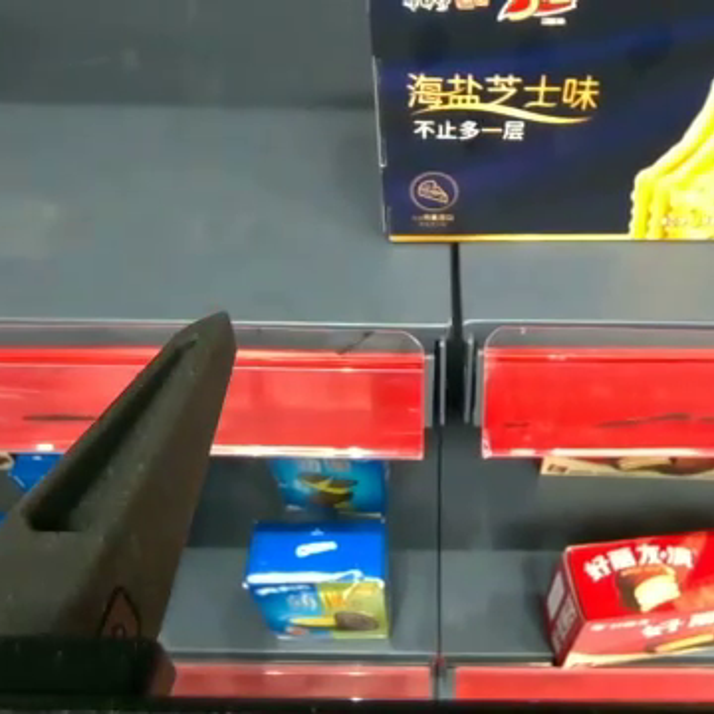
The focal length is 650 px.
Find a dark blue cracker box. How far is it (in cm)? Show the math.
Position in the image: (318, 562)
Opposite edges: (244, 579), (385, 579)
Size in the image = 385 − 244 = 141 px
Real size ≈ 9.6 cm
Depth = focal length × real size / size in the image = 650 × 9.6 / 141 = 44.3 cm
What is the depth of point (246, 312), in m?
0.22
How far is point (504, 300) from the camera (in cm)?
21.9
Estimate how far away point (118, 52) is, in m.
0.34
